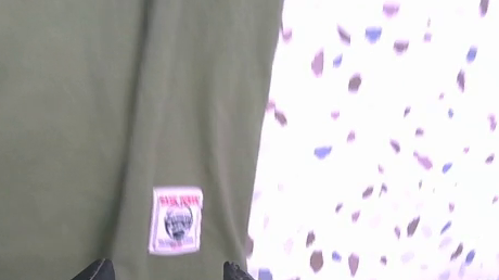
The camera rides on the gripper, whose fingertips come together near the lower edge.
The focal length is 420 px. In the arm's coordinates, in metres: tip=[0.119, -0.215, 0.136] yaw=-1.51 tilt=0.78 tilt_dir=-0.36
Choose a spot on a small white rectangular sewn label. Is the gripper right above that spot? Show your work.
Small white rectangular sewn label: at (177, 205)
Where the gripper would land: (96, 213)
Offset right in the picture ≈ 0.055 m
Offset up in the picture ≈ 0.003 m
Picture right, in the arm's axes = (cos(yaw), sin(yaw)) = (cos(-1.51), sin(-1.51)) = (0.061, -0.998)
Picture up, in the arm's axes = (-sin(yaw), cos(yaw)) = (0.998, 0.061)
Move = offset right × picture right + offset up × picture up = 0.055 × (0.061, -0.998) + 0.003 × (0.998, 0.061) = (0.006, -0.055) m
Goal = tip + move = (0.119, -0.215) + (0.006, -0.055) = (0.125, -0.270) m
Distance to move = √(0.006² + (-0.055)²) = 0.055 m
Lined up (within 0.02 m)? 0.055 ≥ 0.02, so no
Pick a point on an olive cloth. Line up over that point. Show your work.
Olive cloth: at (78, 75)
Where the gripper would land: (96, 213)
Offset right in the picture ≈ -0.009 m
Offset up in the picture ≈ 0.084 m
Picture right, in the arm's axes = (cos(yaw), sin(yaw)) = (cos(-1.51), sin(-1.51)) = (0.061, -0.998)
Picture up, in the arm's axes = (-sin(yaw), cos(yaw)) = (0.998, 0.061)
Move = offset right × picture right + offset up × picture up = -0.009 × (0.061, -0.998) + 0.084 × (0.998, 0.061) = (0.083, 0.014) m
Goal = tip + move = (0.119, -0.215) + (0.083, 0.014) = (0.202, -0.201) m
Distance to move = √(0.083² + 0.014²) = 0.084 m
Lined up to begin with (within 0.02 m)? 0.084 ≥ 0.02, so no
